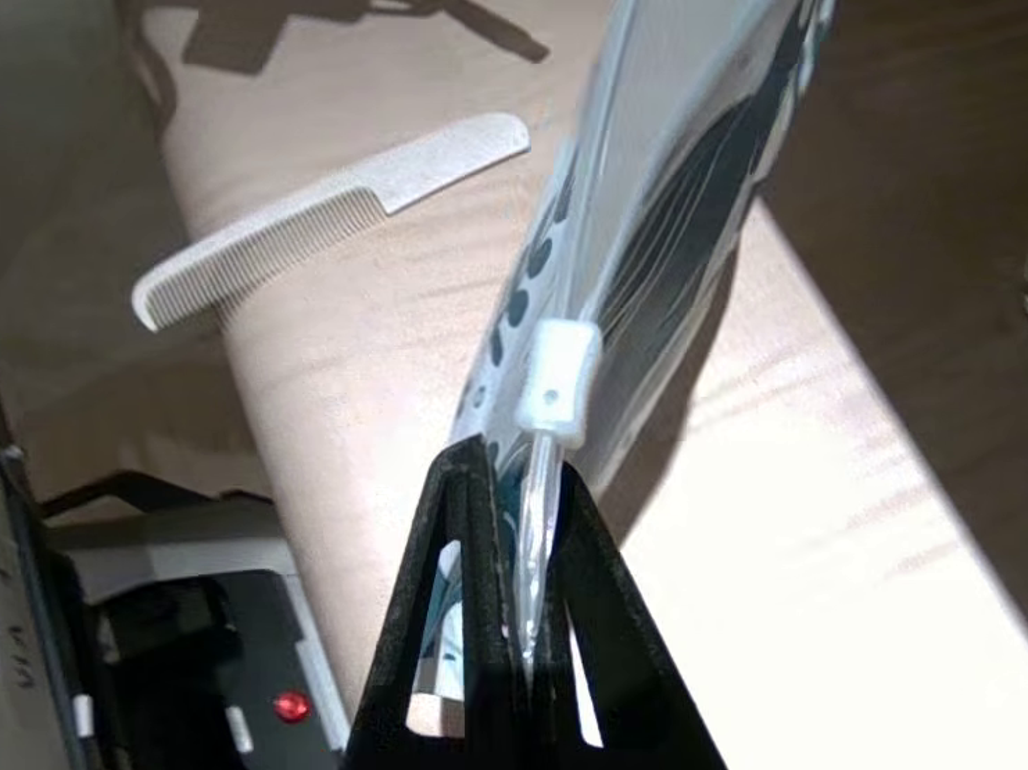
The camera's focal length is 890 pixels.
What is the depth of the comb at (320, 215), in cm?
34.5
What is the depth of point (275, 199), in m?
0.35
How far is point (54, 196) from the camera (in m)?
1.42
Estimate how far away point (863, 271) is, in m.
0.32
